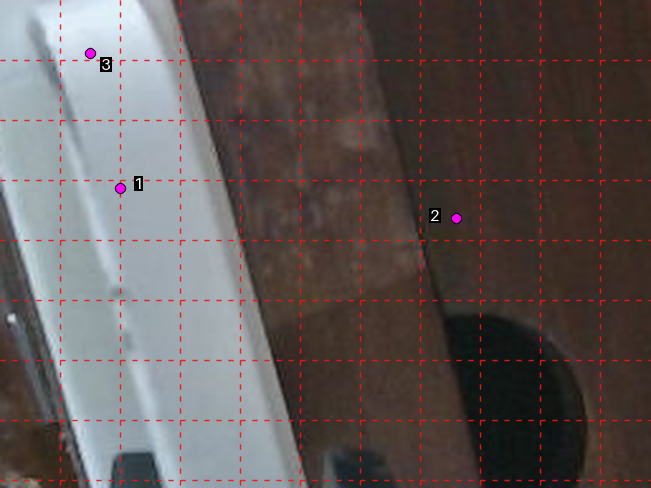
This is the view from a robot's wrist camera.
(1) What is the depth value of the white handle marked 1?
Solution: Roughly 13.4 centimetres from the viewpoint.
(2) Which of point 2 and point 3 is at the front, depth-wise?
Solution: Point 3 is nearer the lens.
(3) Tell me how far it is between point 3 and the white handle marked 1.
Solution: I'd say 1.6 centimetres.
